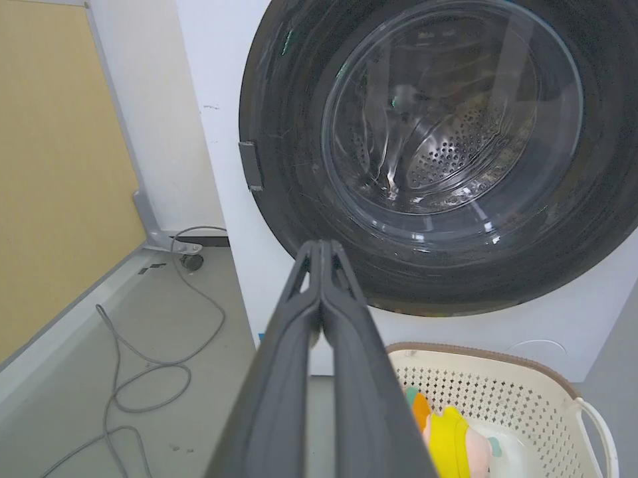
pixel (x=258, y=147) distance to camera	395 mm
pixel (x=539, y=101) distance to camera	375 mm
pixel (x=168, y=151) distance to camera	1031 mm
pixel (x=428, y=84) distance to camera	394 mm
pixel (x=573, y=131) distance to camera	366 mm
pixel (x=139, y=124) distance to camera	995 mm
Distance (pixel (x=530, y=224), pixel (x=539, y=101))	153 mm
